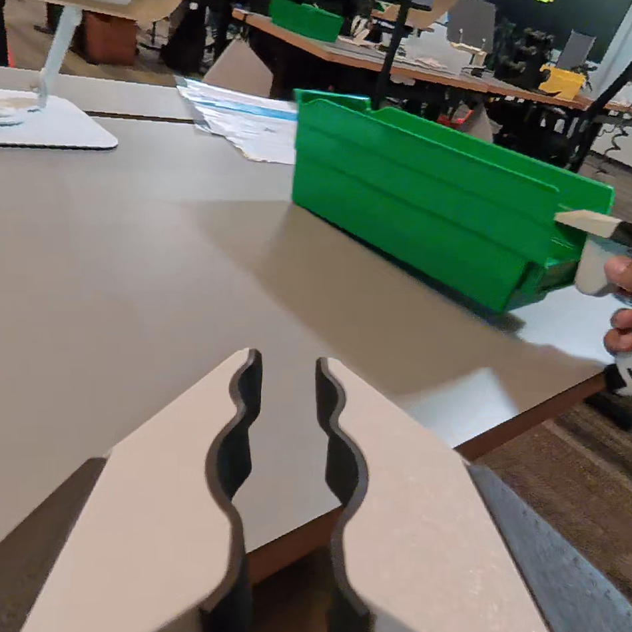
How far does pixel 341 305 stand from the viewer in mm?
428

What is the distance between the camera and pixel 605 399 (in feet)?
6.224

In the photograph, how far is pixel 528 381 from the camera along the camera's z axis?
1.327 feet

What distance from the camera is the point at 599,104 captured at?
11.985 ft

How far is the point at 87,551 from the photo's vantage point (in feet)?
0.233

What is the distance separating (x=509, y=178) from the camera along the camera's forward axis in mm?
418

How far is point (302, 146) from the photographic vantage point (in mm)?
565
